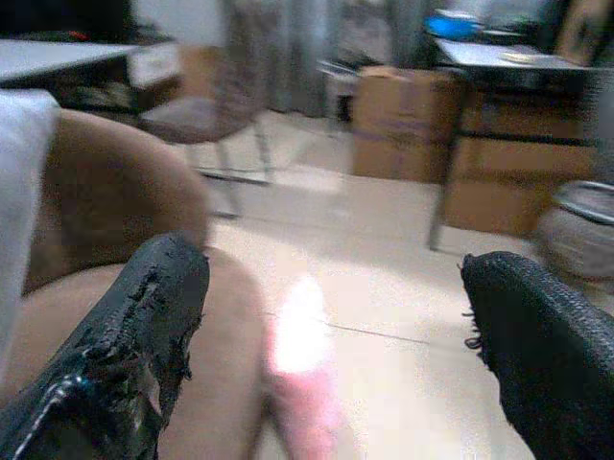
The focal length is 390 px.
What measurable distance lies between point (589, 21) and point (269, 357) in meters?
1.22

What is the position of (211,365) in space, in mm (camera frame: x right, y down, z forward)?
(-151, 217, 613)

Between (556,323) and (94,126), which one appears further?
(94,126)

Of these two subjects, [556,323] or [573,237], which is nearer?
[556,323]

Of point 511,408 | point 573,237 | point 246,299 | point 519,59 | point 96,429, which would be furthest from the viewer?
point 519,59

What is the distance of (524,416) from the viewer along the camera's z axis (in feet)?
0.26

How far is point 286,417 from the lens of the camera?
0.66m

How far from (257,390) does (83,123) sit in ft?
2.09

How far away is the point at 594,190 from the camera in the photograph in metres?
1.03

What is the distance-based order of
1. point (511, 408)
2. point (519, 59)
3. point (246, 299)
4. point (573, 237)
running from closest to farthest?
point (511, 408), point (246, 299), point (573, 237), point (519, 59)

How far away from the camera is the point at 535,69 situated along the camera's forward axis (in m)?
1.08

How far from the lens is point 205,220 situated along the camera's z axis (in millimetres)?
879

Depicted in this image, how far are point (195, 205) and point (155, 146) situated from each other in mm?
150

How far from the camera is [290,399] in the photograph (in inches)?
24.65

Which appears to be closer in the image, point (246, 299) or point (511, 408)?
point (511, 408)

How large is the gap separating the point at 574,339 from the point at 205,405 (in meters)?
0.58

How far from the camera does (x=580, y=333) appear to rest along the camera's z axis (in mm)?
64

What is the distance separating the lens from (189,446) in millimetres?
515

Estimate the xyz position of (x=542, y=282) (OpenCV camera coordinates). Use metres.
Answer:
(0.046, 0.011, 0.076)

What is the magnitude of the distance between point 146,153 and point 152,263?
80.7cm

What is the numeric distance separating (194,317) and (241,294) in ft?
2.27

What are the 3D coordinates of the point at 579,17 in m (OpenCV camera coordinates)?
(0.790, -0.609, 1.139)

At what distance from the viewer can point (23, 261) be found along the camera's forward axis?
363mm
